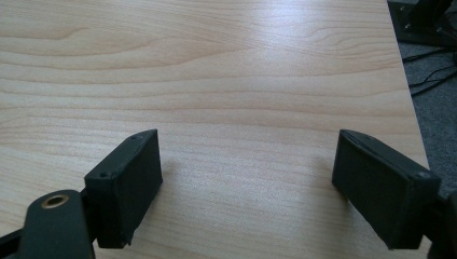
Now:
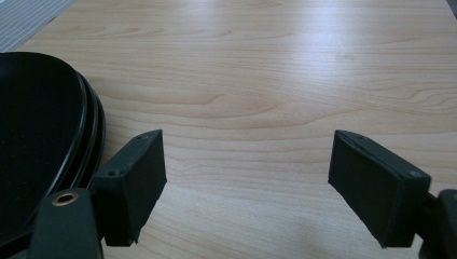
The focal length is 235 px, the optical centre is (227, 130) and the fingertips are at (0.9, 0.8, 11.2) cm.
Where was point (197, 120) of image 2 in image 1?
[42, 58]
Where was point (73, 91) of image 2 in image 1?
out of view
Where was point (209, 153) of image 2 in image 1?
[45, 100]
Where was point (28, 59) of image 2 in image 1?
out of view
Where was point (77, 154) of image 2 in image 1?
out of view
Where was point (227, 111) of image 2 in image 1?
[86, 48]
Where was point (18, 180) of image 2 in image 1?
out of view
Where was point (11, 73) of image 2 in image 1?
out of view
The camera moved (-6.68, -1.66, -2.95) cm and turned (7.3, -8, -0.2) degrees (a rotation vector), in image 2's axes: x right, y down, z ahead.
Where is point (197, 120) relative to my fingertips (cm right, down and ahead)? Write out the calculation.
Match in image 1: (42, 58)
Lens distortion: small
Without the rotation = (42, 58) rotated by (-7.3, 8, 0.2) degrees = (95, 94)
Disparity in x = 95 − 197 = -102 px
Pixels from centre = 95 − 227 = -132 px
Depth = (focal length × move right − pixels from centre × move ahead) ÷ disparity = (235 × (-6.68) − (-132) × (-2.95)) ÷ (-102) = (-1569.8 − 389.4) ÷ (-102) = -1959.2 ÷ (-102) = 19.2 cm
Right of the camera = (x − centre x) × depth ÷ focal length = (197 − 227) × 19.2 ÷ 235 = -2.5 cm
Down from the camera = (y − centre y) × depth ÷ focal length = (120 − 130) × 19.2 ÷ 235 = -0.8 cm
From the fingertips = (right, down, depth) − fingertips = (-2.5, -0.8, 19.2) − (0.9, 0.8, 11.2) = (-3.4, -1.6, 8.0) cm
Would closing now pinch that exact spot? no
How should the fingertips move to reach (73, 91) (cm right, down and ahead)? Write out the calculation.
Match in image 1: out of view, so can't triangulate
Estimated depth ≈ 15.8 cm
Right of the camera = (x − centre x) × depth ÷ focal length = (73 − 227) × 15.8 ÷ 235 = -10.4 cm
Down from the camera = (y − centre y) × depth ÷ focal length = (91 − 130) × 15.8 ÷ 235 = -2.6 cm
From the fingertips = (right, down, depth) − fingertips = (-10.4, -2.6, 15.8) − (0.9, 0.8, 11.2) = (-11.3, -3.4, 4.6) cm
Would closing now pinch that exact spot? no
